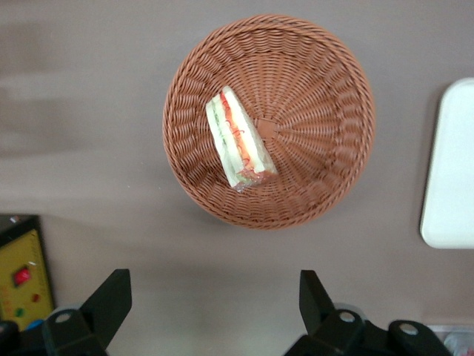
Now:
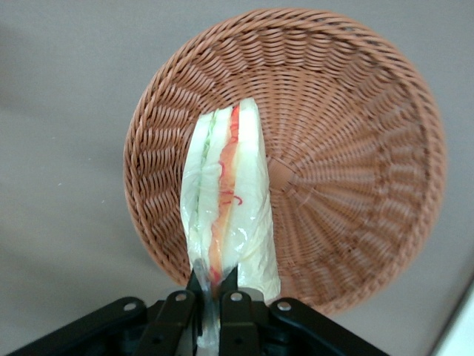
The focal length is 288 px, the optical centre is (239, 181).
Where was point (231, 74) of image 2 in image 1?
[213, 74]
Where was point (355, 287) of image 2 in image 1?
[340, 184]
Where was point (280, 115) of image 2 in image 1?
[253, 89]
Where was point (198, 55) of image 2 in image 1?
[188, 71]
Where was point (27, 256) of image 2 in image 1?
[124, 242]
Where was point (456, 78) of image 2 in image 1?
[365, 19]
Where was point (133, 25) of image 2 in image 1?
[141, 66]
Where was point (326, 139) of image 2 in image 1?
[288, 93]
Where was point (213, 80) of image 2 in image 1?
[203, 82]
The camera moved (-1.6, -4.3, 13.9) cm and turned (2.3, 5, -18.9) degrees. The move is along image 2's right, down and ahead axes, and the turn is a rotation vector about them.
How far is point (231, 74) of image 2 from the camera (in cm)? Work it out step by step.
In image 1: (213, 74)
Lens distortion: small
Without the rotation = (213, 74) rotated by (-2.3, -5, 18.9) degrees = (223, 79)
Parallax in x = 223 - 231 = -8 px, too small to triangulate
Depth ≈ 28.4 cm
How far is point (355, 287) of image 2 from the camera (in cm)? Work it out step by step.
In image 1: (340, 184)
Lens distortion: small
Without the rotation = (340, 184) rotated by (-2.3, -5, 18.9) degrees = (305, 223)
Parallax in y = 223 - 287 = -64 px
Pixels from centre = 223 - 181 = 42 px
Depth = (focal length · move down - pixels from centre · move ahead) / parallax = (288 · (-4.3) - 42 · 13.9) / (-64) = (-1238.4 - 583.8) / (-64) = -1822.2 / (-64) = 28.5 cm
